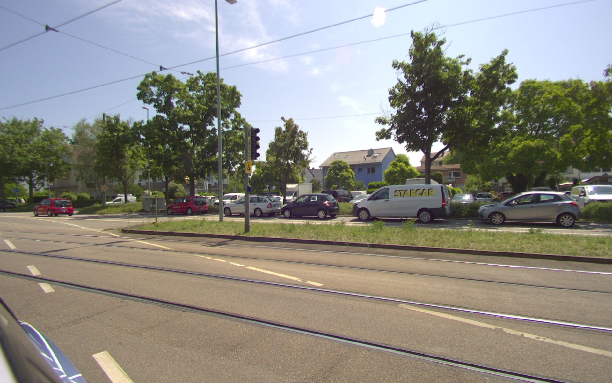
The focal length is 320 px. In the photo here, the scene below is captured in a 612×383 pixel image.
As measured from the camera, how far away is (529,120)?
3363 centimetres

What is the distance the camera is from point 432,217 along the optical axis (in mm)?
15611

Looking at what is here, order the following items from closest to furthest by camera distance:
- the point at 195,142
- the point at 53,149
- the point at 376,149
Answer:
the point at 195,142, the point at 53,149, the point at 376,149

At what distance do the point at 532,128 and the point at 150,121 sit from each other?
38.2 meters

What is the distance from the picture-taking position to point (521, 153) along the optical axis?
30380mm

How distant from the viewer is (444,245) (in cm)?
795

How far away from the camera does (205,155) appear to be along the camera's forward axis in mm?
29759

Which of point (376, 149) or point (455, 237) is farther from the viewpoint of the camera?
point (376, 149)

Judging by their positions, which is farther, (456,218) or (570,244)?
(456,218)

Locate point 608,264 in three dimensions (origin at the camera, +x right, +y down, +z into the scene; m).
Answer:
(6.08, 1.42, 6.30)

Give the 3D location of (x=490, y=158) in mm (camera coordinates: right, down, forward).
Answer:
(20067, -3325, 33796)

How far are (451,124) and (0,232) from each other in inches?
897

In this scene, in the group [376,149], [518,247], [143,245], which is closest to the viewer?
[518,247]

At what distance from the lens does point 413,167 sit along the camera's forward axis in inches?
1676

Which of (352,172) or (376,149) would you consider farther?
(376,149)

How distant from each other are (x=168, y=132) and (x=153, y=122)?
3.32 meters

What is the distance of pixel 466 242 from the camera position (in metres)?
8.03

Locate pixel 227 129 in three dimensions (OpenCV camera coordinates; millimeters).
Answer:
(-7426, -5942, 31932)

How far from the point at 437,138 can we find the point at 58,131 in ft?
171

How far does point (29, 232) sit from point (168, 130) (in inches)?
619

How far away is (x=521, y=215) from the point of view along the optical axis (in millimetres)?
13961

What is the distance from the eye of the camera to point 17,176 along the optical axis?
41.3 meters

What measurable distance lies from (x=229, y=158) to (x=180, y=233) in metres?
20.7
